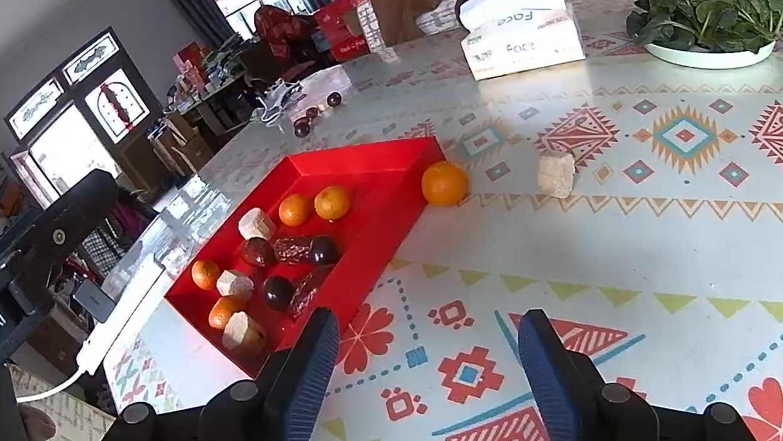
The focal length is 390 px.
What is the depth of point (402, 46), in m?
0.808
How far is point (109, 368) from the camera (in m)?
0.361
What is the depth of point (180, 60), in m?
3.566
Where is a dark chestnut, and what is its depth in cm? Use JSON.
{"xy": [276, 290], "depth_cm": 28.4}
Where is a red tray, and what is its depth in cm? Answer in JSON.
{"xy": [381, 176], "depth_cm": 38.2}
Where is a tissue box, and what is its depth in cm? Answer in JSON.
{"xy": [528, 40], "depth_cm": 39.8}
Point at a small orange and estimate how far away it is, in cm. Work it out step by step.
Pixel: (444, 182)
Endpoints: (421, 183), (468, 183)
Apparent size = 468 − 421 = 47 px
Actual size ≈ 3.5 cm
Distance from the camera = focal length × actual size / apparent size = 390 × 3.5 / 47 = 29.0 cm
